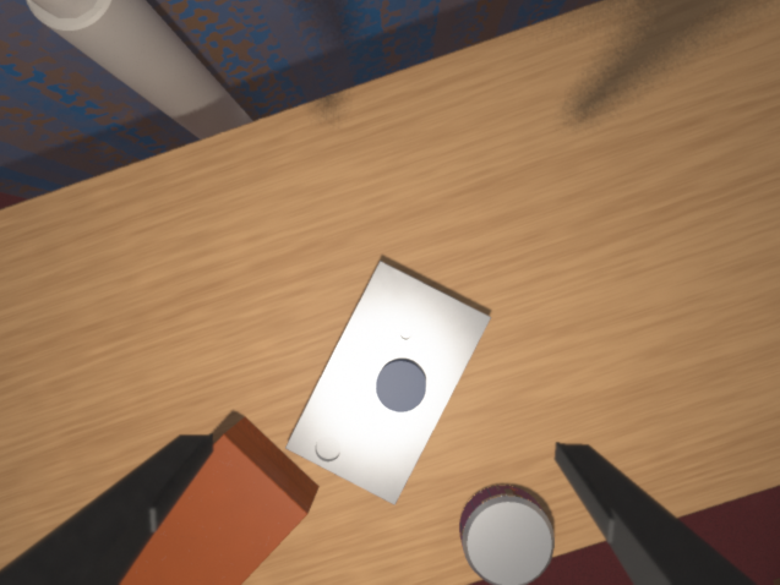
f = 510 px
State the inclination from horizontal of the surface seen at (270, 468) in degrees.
89
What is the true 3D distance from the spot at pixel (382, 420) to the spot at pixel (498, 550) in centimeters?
15.8
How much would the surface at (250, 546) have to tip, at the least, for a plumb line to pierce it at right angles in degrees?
0
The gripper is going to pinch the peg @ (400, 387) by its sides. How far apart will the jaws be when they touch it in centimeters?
4.8
